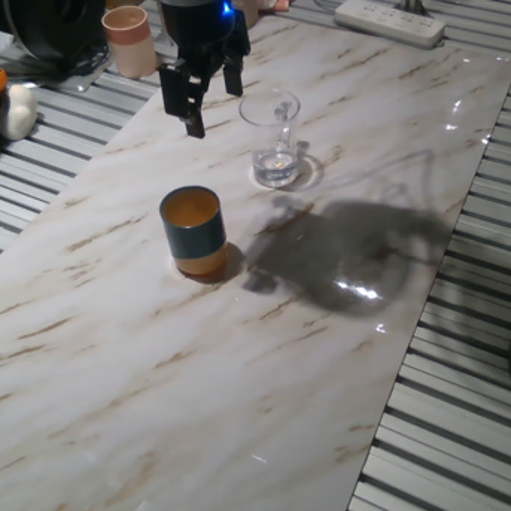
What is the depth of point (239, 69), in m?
0.832
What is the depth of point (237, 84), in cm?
84.4
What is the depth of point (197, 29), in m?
0.710
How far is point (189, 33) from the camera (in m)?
0.714
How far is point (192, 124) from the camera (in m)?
0.782
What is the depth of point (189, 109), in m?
0.766
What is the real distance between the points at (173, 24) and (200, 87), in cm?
7.2
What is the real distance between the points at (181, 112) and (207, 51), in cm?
7.5
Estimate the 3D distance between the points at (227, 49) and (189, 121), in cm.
9.1
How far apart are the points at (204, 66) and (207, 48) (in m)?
0.020
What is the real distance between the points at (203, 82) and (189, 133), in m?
0.066
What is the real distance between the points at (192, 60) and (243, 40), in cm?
10.3
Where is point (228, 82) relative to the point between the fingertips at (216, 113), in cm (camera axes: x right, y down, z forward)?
1.3, -4.2, 1.6
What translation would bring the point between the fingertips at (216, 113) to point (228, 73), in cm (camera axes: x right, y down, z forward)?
1.4, -5.0, 0.5
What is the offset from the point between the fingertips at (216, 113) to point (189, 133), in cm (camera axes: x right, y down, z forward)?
-2.6, 3.1, -4.0
